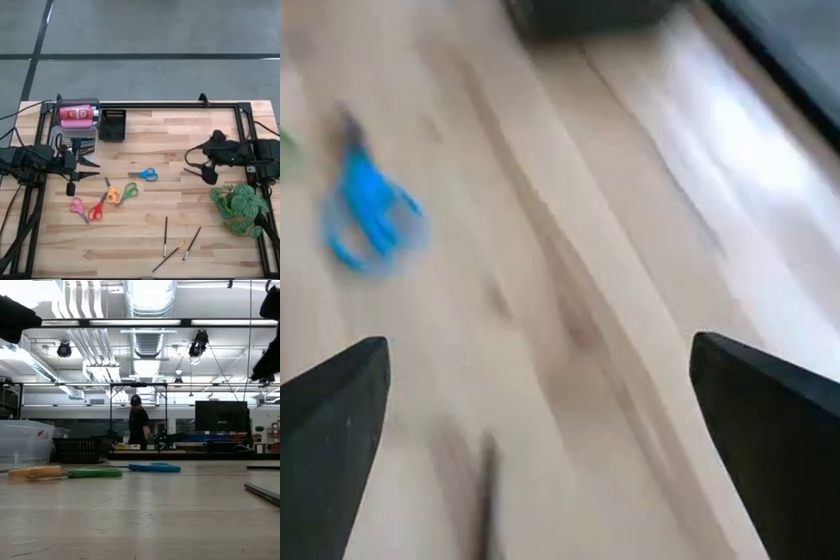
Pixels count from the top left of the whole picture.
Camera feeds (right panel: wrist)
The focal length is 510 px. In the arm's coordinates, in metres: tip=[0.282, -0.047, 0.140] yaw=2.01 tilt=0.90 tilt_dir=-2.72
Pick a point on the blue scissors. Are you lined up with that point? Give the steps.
Blue scissors: at (371, 211)
Spot straight below the gripper: (520, 481)
Gap right in the image ≈ -0.090 m
Gap up in the image ≈ 0.150 m
Image right, in the arm's axes = (cos(yaw), sin(yaw)) = (cos(2.01), sin(2.01)) = (-0.425, 0.905)
Image up, in the arm's axes = (-sin(yaw), cos(yaw)) = (-0.905, -0.425)
Move = gap right × image right + gap up × image up = -0.090 × (-0.425, 0.905) + 0.150 × (-0.905, -0.425) = (-0.098, -0.145) m
Goal = tip + move = (0.282, -0.047) + (-0.098, -0.145) = (0.184, -0.192) m
Distance to move = √((-0.098)² + (-0.145)²) = 0.175 m
Lined up (within 0.02 m)? 0.175 ≥ 0.02, so no
